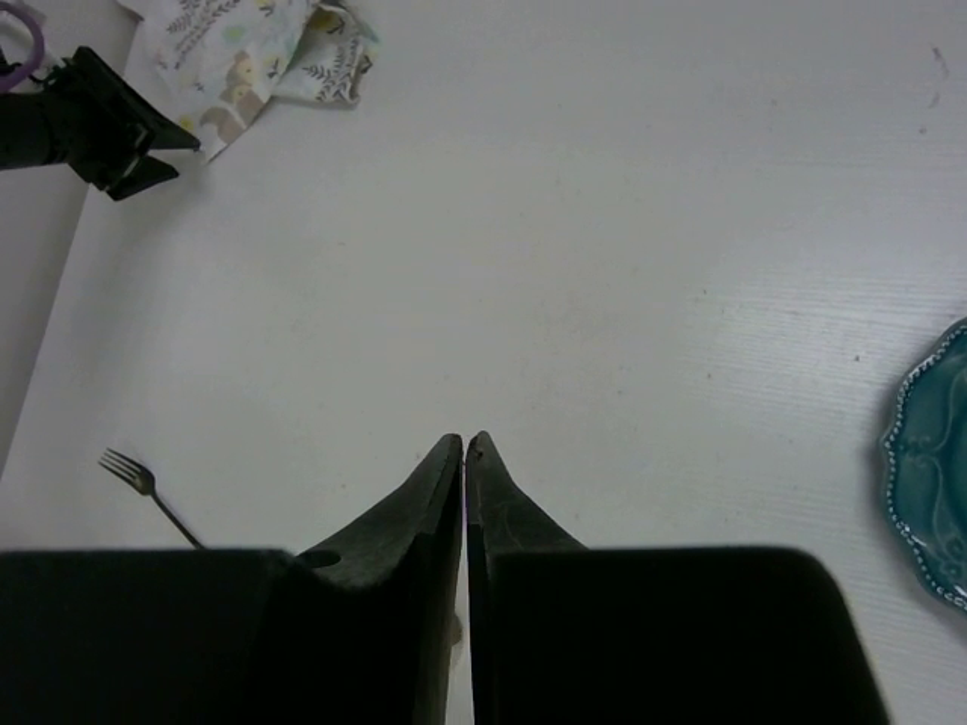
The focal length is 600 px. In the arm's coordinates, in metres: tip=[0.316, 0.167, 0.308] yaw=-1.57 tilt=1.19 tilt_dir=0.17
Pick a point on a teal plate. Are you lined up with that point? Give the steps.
Teal plate: pixel (925, 441)
Spot straight below the gripper: (646, 503)
Error right in the picture ~ 0.157 m
Error up in the picture ~ 0.026 m
Picture right, in the arm's axes = (cos(yaw), sin(yaw)) = (cos(-1.57), sin(-1.57)) = (0.001, -1.000)
Picture up, in the arm's axes = (-sin(yaw), cos(yaw)) = (1.000, 0.001)
Move = error right * picture right + error up * picture up = 0.157 * (0.001, -1.000) + 0.026 * (1.000, 0.001) = (0.026, -0.157) m
Target = tip + move = (0.316, 0.167) + (0.026, -0.157) = (0.342, 0.010) m
Distance to move = sqrt(0.026**2 + (-0.157)**2) = 0.159 m
Lined up (within 0.02 m)? 0.159 >= 0.02, so no
